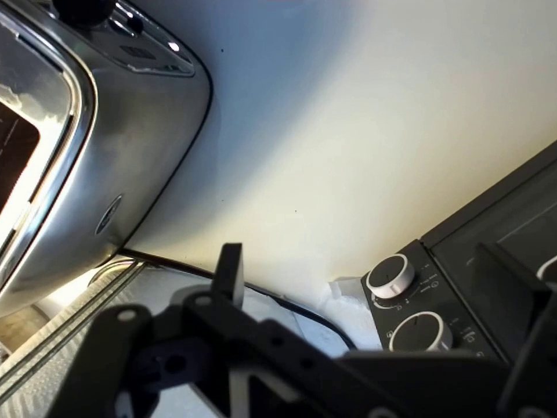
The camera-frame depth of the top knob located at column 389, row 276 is 358 millimeters.
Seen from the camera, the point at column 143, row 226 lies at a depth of 454 millimeters.
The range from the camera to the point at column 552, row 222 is 325 millimeters.
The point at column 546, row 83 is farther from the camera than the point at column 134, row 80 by 102 millimeters.
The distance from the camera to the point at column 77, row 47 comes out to 238 millimeters.
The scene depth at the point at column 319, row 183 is 419 millimeters.
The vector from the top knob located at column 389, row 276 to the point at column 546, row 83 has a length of 215 millimeters.
